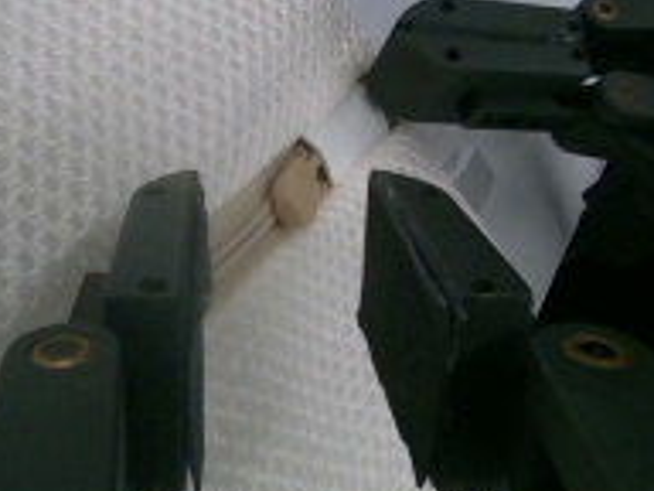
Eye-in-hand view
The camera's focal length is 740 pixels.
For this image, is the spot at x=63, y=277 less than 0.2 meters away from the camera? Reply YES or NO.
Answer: YES.
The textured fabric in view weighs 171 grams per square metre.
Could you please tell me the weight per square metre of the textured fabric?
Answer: 171 grams per square metre
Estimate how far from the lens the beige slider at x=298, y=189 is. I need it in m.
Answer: ~0.145 meters.
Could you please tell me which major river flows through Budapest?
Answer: The Danube
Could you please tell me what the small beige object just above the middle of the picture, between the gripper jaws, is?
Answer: A zipper slider
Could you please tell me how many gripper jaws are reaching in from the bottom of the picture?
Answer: Two
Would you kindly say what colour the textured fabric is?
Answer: White
